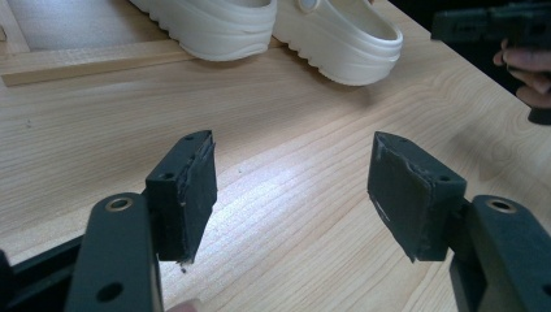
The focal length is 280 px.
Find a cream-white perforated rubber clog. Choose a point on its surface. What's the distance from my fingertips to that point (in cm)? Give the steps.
Where the fingertips would meet: at (287, 143), depth ≈ 10.8 cm
Cream-white perforated rubber clog: at (341, 35), depth ≈ 26.3 cm
Forward = object depth - fingertip depth = 26.3 - 10.8 = 15.5 cm
Right of the fingertips ≈ 5.7 cm
Down from the fingertips ≈ -10.8 cm
Total distance = sqrt(forward^2 + right^2 + down^2) = sqrt(15.5^2 + 5.7^2 + (-10.8)^2) = 19.7 cm
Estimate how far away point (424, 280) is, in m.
0.20
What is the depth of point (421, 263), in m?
0.20
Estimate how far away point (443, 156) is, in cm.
29.8
